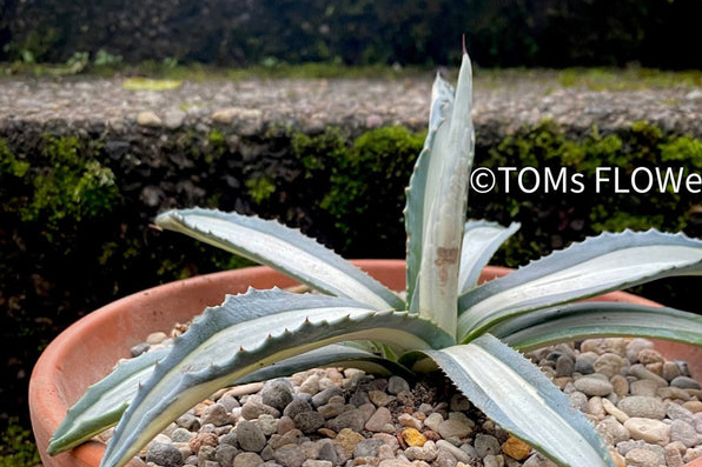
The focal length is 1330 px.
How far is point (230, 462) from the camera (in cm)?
50.7
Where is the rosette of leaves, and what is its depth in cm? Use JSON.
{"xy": [415, 313], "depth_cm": 54.6}
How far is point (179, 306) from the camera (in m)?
0.637
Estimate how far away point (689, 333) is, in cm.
54.7
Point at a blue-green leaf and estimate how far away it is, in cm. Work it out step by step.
Location: (140, 367)
Edges: (55, 431), (402, 367)
Span in the image = √((402 - 55)² + (431 - 367)²) = 353 px
Real span ≈ 12.9 cm
Distance = focal length · real span / span in the image = 1330 · 12.9 / 353 = 48.6 cm
